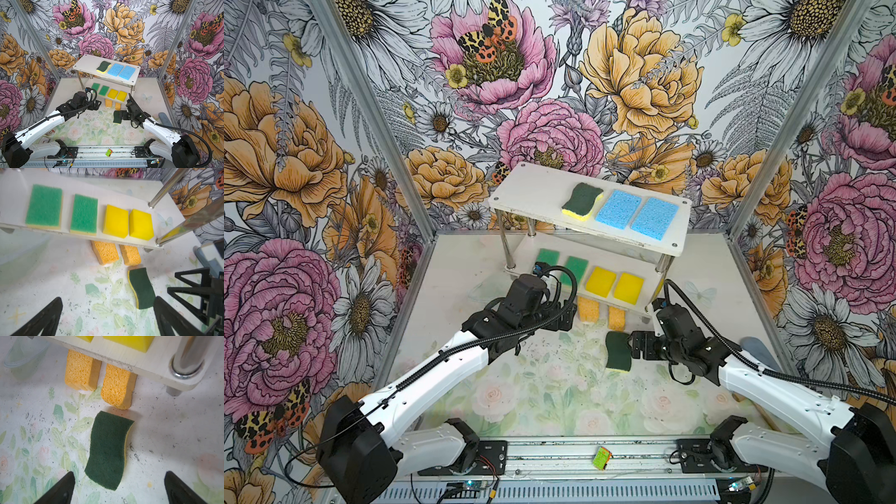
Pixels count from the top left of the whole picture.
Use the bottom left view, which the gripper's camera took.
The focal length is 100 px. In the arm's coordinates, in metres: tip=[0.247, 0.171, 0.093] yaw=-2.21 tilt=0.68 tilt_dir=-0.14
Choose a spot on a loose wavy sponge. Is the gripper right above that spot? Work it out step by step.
Loose wavy sponge: pixel (108, 448)
Spot straight below the gripper: (136, 456)
Gap right in the picture ≈ -0.042 m
Gap up in the picture ≈ 0.014 m
Picture right, in the arm's axes = (cos(yaw), sin(yaw)) = (cos(-2.21), sin(-2.21)) = (-0.597, -0.803)
Picture up, in the arm's axes = (-sin(yaw), cos(yaw)) = (0.803, -0.597)
Move = gap right * picture right + gap up * picture up = -0.042 * (-0.597, -0.803) + 0.014 * (0.803, -0.597) = (0.036, 0.025) m
New position = tip + move = (0.247, 0.171) + (0.036, 0.025) = (0.283, 0.196) m
Length of the move = sqrt(0.036^2 + 0.025^2) = 0.044 m
Lined up (within 0.02 m)? 0.044 >= 0.02, so no
